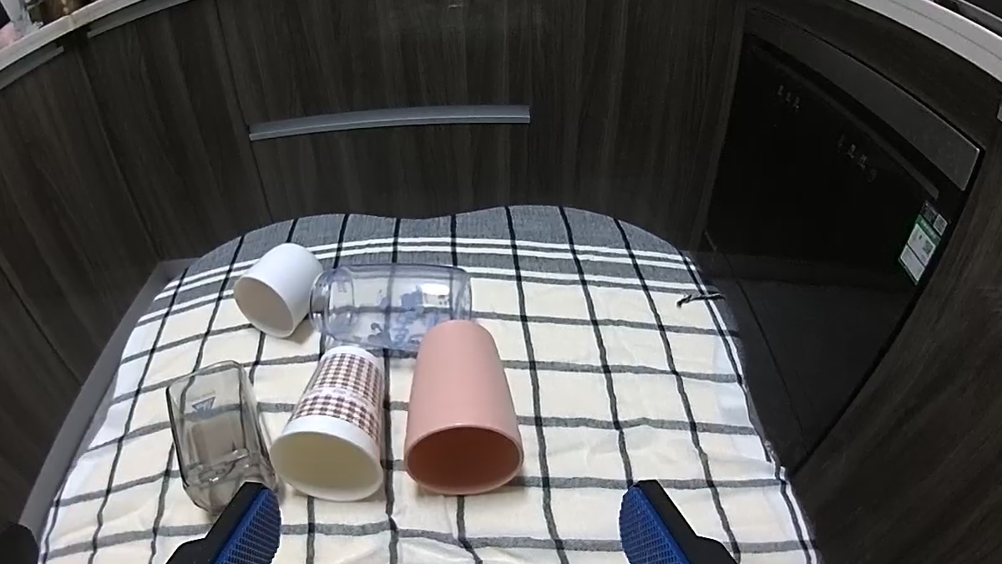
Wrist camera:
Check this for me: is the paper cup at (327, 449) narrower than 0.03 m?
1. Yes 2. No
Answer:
2. No
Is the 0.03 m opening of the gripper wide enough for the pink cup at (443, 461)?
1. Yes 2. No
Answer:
2. No
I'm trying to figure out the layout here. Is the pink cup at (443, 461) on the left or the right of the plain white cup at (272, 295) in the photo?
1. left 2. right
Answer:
2. right
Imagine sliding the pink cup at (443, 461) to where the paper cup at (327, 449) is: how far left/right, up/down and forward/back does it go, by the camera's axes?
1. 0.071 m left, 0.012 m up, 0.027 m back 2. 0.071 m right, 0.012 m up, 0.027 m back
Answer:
1. 0.071 m left, 0.012 m up, 0.027 m back
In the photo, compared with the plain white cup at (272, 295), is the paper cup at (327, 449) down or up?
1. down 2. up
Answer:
1. down
